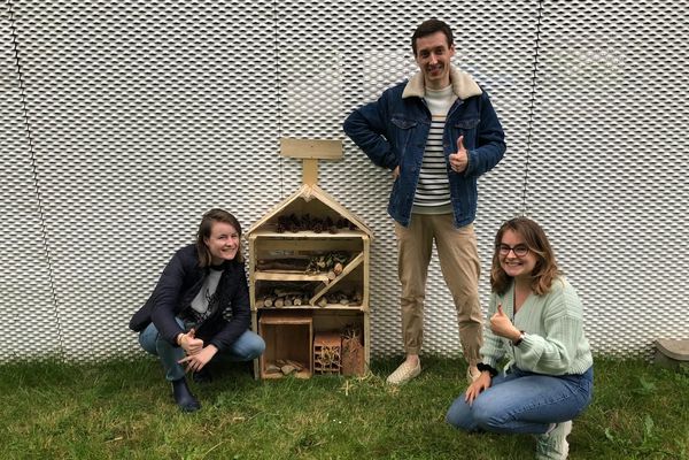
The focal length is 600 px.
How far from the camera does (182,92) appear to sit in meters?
3.51

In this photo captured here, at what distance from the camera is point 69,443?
3.07 meters

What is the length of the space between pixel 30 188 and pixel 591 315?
3673 millimetres

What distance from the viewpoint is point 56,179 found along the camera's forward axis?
366 cm

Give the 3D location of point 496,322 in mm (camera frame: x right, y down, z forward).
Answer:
(647, 393, 2533)

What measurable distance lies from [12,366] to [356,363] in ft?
7.44

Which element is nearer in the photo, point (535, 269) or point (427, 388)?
point (535, 269)

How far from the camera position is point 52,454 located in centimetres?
299

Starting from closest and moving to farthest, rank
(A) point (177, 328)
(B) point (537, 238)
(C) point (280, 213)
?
(B) point (537, 238)
(A) point (177, 328)
(C) point (280, 213)

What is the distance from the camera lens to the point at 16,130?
11.7ft

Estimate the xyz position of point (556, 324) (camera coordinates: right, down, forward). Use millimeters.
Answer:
(923, 413, 2598)

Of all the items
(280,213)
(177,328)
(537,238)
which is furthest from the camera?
(280,213)

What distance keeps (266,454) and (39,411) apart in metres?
1.41

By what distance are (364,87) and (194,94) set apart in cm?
100

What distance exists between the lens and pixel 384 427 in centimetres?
319

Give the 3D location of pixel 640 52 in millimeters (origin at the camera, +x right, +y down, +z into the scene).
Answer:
(1715, -1029, 3457)

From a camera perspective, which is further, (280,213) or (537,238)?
(280,213)

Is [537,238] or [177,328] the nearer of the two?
[537,238]

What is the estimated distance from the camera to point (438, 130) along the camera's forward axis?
3.21m

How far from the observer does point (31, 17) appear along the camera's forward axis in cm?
340

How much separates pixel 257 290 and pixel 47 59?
6.02 ft

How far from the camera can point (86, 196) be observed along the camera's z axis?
369 centimetres

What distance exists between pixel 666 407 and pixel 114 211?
11.3 ft
